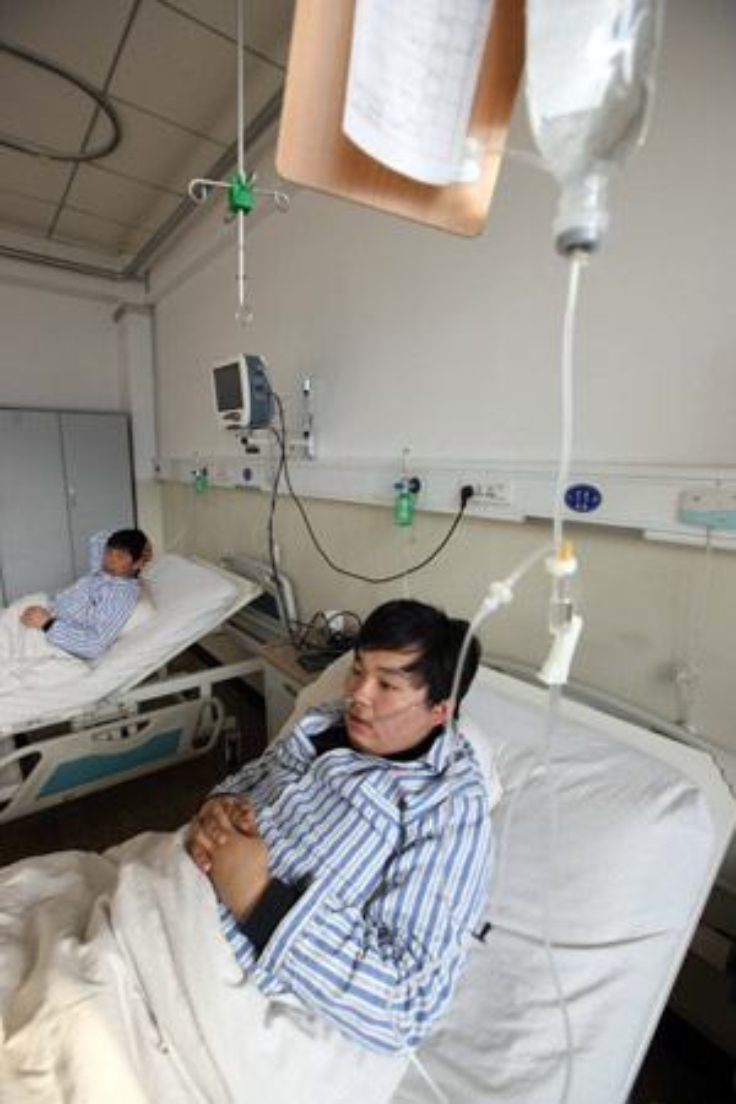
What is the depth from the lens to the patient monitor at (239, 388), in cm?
222.3
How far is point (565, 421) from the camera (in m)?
0.484
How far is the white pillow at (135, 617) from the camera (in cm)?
230.2
